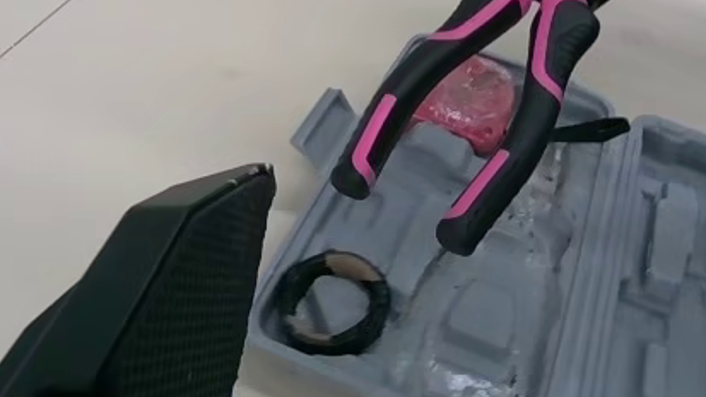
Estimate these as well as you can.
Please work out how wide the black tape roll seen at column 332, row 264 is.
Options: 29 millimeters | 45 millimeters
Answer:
45 millimeters
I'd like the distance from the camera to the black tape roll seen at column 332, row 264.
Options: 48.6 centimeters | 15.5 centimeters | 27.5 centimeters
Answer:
27.5 centimeters
